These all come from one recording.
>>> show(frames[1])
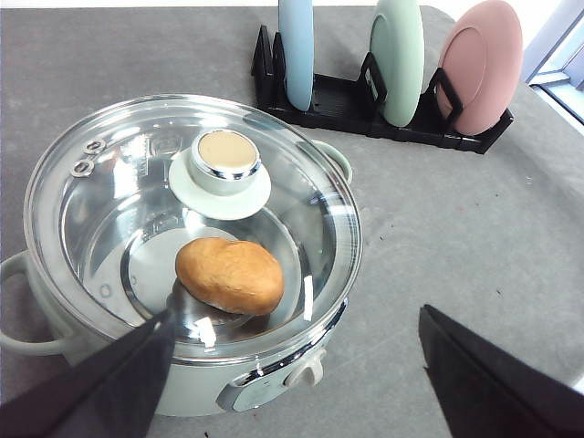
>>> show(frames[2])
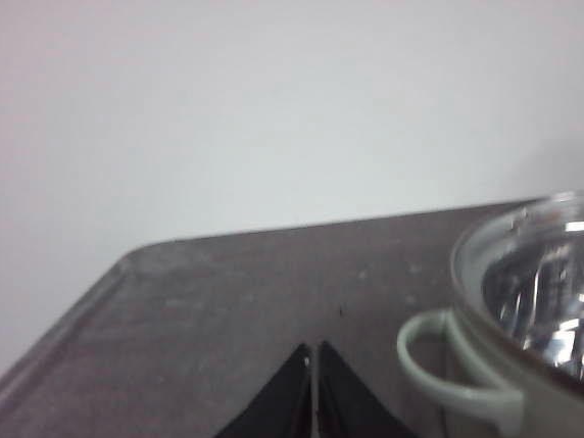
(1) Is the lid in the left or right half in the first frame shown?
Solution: left
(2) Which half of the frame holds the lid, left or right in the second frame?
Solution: right
